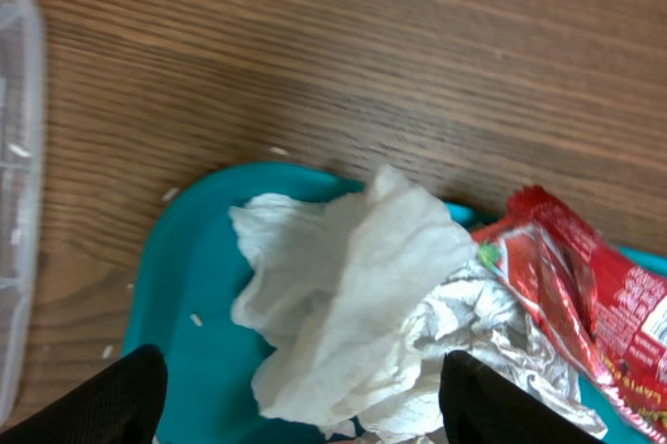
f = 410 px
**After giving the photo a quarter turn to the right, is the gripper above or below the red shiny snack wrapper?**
Above

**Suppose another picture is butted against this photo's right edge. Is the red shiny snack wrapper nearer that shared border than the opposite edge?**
Yes

